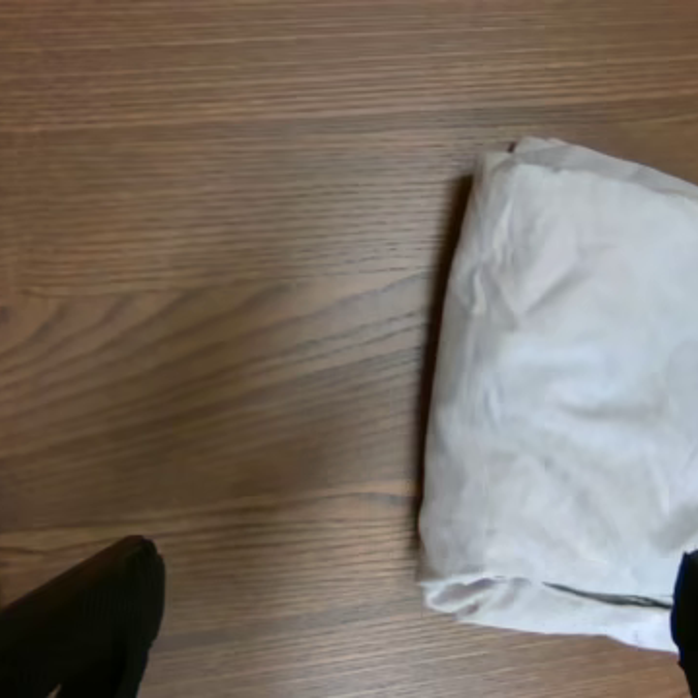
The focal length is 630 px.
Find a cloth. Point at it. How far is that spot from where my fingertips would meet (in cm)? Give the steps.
Where the fingertips would meet: at (418, 574), depth ≈ 9.5 cm
Cloth: at (660, 309), depth ≈ 35.0 cm
Ahead = object depth - fingertip depth = 35.0 - 9.5 = 25.5 cm
Right of the fingertips ≈ 13.2 cm
Down from the fingertips ≈ -5.7 cm
Straight-line distance = √(ahead² + right² + down²) = √(25.5² + 13.2² + (-5.7)²) = 29.3 cm
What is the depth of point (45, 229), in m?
0.335
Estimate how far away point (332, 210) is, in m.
0.361
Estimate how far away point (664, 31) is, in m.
0.389
